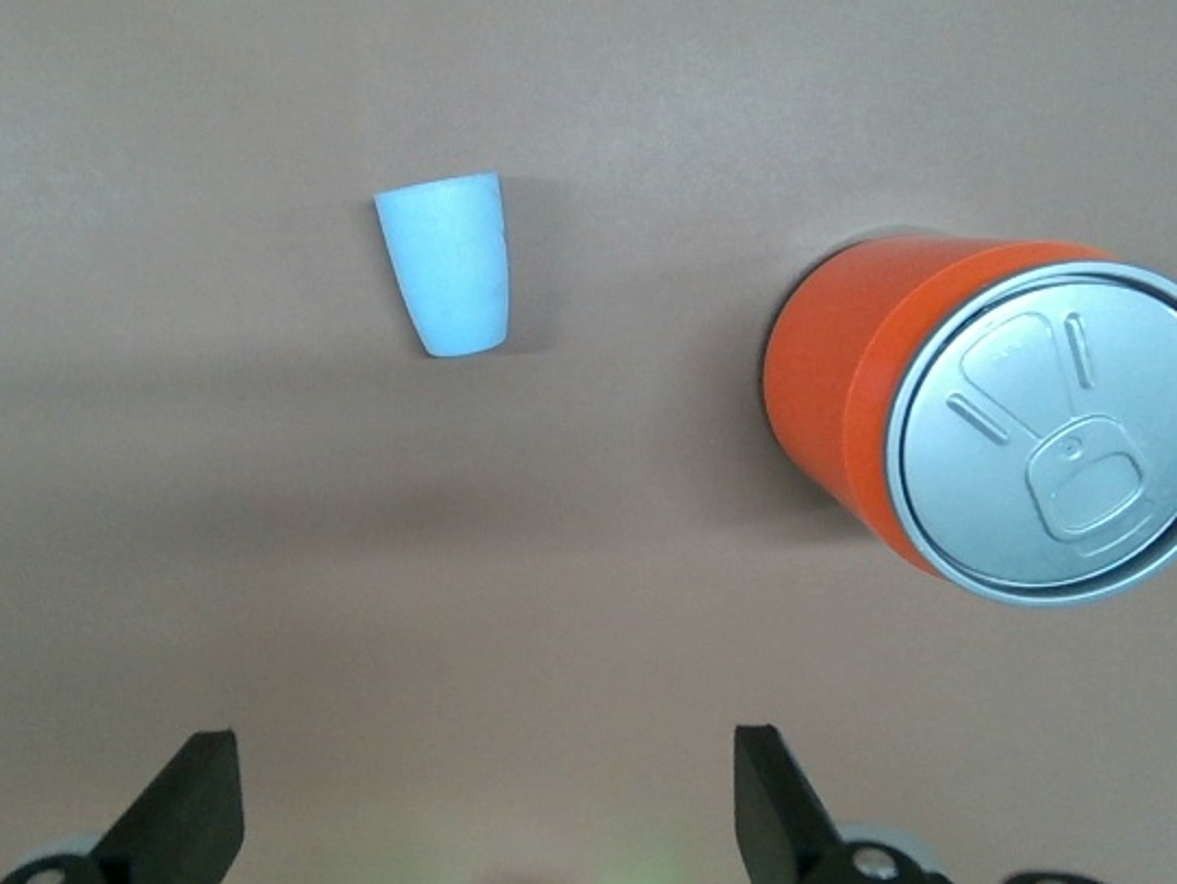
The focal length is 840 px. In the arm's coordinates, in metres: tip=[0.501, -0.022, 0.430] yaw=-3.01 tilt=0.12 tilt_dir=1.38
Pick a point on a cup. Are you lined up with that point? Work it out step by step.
Cup: at (444, 224)
Spot straight below the gripper: (545, 378)
Offset right in the image ≈ -0.057 m
Offset up in the image ≈ 0.103 m
Image right, in the arm's axes = (cos(yaw), sin(yaw)) = (cos(-3.01), sin(-3.01)) = (-0.991, -0.131)
Image up, in the arm's axes = (-sin(yaw), cos(yaw)) = (0.131, -0.991)
Move = offset right * image right + offset up * image up = -0.057 * (-0.991, -0.131) + 0.103 * (0.131, -0.991) = (0.070, -0.095) m
New position = tip + move = (0.501, -0.022) + (0.070, -0.095) = (0.571, -0.117) m
Length of the move = sqrt(0.070^2 + (-0.095)^2) = 0.118 m
Lined up (within 0.02 m)? 0.118 >= 0.02, so no
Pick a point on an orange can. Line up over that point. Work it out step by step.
Orange can: at (1008, 402)
Spot straight below the gripper: (545, 378)
Offset right in the image ≈ 0.215 m
Offset up in the image ≈ 0.021 m (measured parallel to the ground, though from here the point appears below the landing spot)
Image right, in the arm's axes = (cos(yaw), sin(yaw)) = (cos(-3.01), sin(-3.01)) = (-0.991, -0.131)
Image up, in the arm's axes = (-sin(yaw), cos(yaw)) = (0.131, -0.991)
Move = offset right * image right + offset up * image up = 0.215 * (-0.991, -0.131) + 0.021 * (0.131, -0.991) = (-0.210, -0.049) m
New position = tip + move = (0.501, -0.022) + (-0.210, -0.049) = (0.291, -0.071) m
Length of the move = sqrt((-0.210)^2 + (-0.049)^2) = 0.216 m
Lined up to begin with (within 0.02 m)? 0.216 >= 0.02, so no
